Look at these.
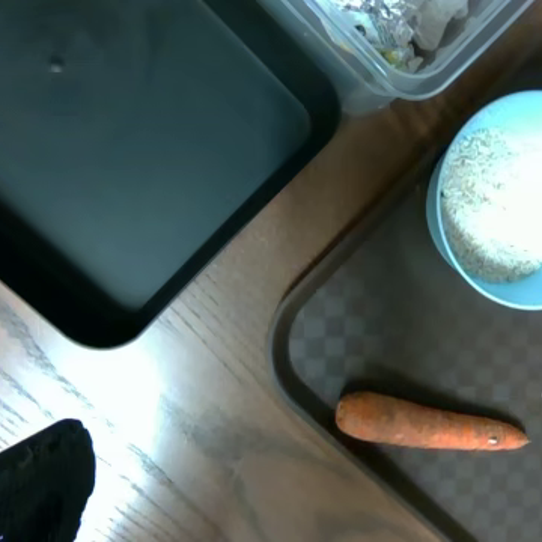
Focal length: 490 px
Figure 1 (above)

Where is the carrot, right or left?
Right.
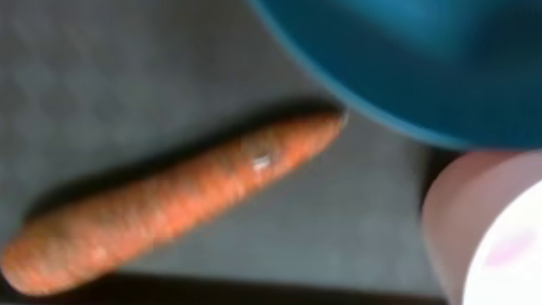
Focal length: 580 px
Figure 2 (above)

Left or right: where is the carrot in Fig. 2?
Left.
